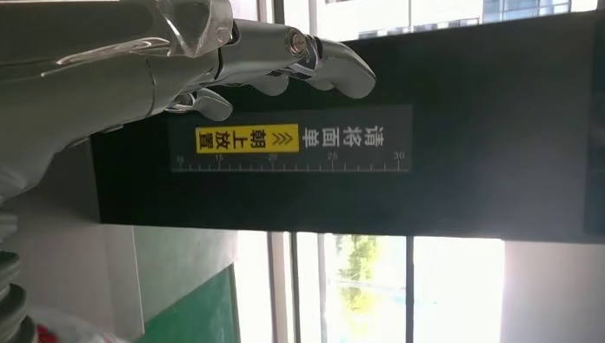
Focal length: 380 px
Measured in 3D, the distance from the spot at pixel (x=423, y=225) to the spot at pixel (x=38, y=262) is 30.2 cm.
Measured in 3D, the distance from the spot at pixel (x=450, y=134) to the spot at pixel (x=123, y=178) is 28.3 cm.
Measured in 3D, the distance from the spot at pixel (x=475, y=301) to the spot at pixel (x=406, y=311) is 41.1 cm.
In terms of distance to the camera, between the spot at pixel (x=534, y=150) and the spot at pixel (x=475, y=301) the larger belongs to the spot at pixel (x=475, y=301).
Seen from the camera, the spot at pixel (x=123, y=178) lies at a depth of 34.3 cm.
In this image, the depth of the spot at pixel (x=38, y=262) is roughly 28.4 cm.
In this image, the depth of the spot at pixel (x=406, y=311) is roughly 242.6 cm.
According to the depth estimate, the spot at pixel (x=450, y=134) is 26.1 cm from the camera.
